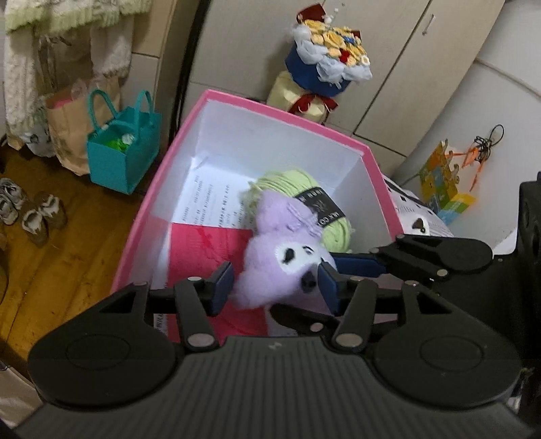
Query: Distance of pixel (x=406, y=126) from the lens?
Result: 0.985m
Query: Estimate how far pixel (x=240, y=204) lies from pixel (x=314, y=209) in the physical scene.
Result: 0.103m
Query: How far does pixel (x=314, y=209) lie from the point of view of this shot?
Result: 0.236m
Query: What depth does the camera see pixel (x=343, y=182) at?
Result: 0.328m
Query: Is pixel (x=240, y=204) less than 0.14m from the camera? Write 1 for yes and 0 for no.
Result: 0
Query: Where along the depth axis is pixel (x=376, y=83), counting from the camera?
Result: 0.845m
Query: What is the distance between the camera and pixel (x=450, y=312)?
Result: 0.064m
